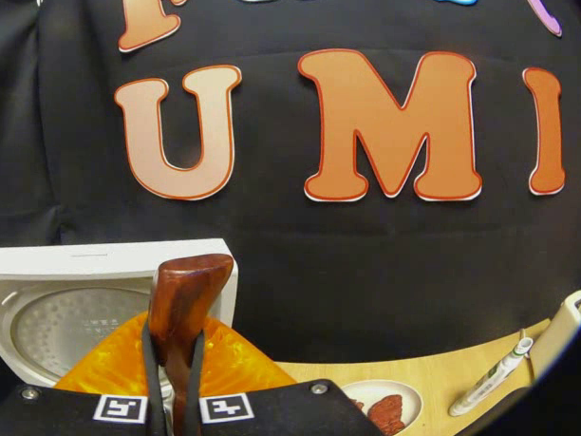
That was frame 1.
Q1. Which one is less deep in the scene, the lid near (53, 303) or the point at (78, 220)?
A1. the lid near (53, 303)

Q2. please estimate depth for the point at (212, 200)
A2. 0.642 m

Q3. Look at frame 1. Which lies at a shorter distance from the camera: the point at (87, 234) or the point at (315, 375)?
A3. the point at (315, 375)

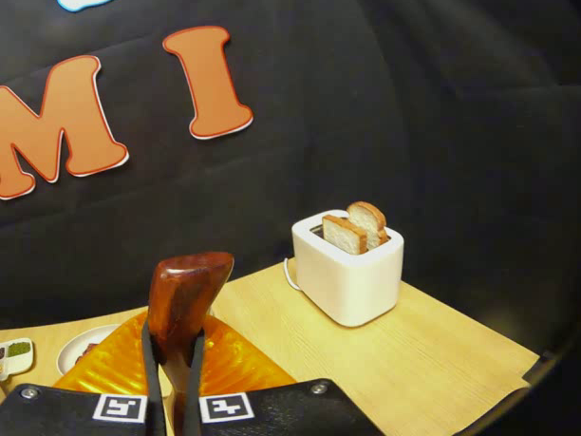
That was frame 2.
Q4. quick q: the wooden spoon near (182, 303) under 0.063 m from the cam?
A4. no

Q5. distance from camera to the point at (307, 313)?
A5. 0.547 m

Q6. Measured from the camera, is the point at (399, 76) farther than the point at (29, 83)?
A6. yes

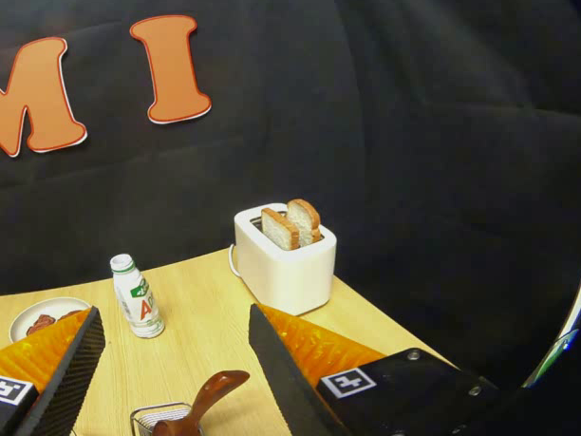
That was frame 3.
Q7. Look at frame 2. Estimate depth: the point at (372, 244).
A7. 0.459 m

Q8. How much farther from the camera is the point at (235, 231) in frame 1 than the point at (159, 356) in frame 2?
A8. 0.536 m

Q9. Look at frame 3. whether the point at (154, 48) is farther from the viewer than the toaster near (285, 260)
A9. yes

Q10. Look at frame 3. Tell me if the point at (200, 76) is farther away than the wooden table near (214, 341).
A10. yes

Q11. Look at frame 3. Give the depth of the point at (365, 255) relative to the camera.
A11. 1.044 m

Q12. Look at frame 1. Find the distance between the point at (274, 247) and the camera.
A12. 0.638 m

